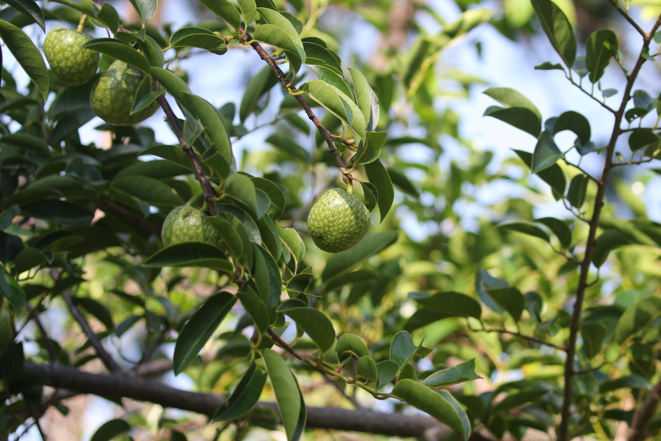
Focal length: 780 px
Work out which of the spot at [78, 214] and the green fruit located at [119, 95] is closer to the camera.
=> The green fruit located at [119, 95]
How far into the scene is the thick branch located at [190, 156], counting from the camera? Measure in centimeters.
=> Around 81.8 cm
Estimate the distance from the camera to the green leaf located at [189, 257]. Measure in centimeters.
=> Around 77.9 cm
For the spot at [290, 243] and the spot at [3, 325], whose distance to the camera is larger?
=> The spot at [3, 325]
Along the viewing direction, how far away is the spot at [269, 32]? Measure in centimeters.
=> Around 83.1 cm
